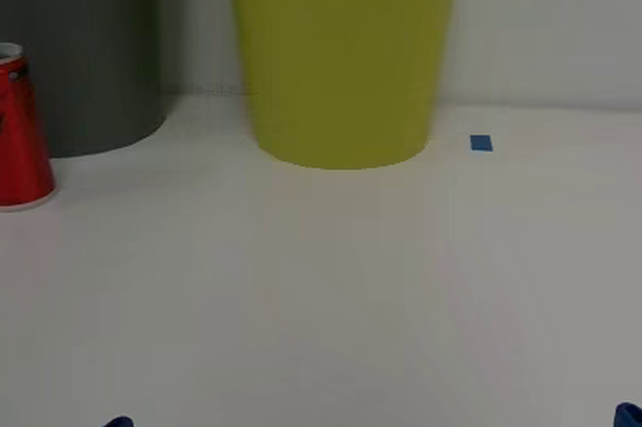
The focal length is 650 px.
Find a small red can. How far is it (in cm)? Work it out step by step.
Position in the image: (15, 162)
Endpoints: (18, 45), (18, 208)
Apparent size = 208 - 45 = 163 px
Actual size ≈ 11.2 cm
Distance from the camera = focal length × actual size / apparent size = 650 × 11.2 / 163 = 44.7 cm
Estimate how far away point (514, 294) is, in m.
0.390
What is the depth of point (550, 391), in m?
0.320
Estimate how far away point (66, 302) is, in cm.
36.7
